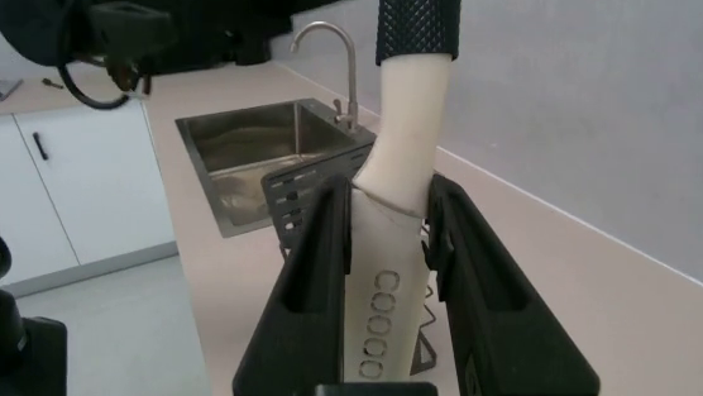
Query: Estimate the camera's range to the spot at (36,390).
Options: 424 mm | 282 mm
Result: 424 mm
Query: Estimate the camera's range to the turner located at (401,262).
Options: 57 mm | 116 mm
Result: 116 mm
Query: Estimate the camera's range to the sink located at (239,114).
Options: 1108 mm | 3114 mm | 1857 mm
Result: 1108 mm
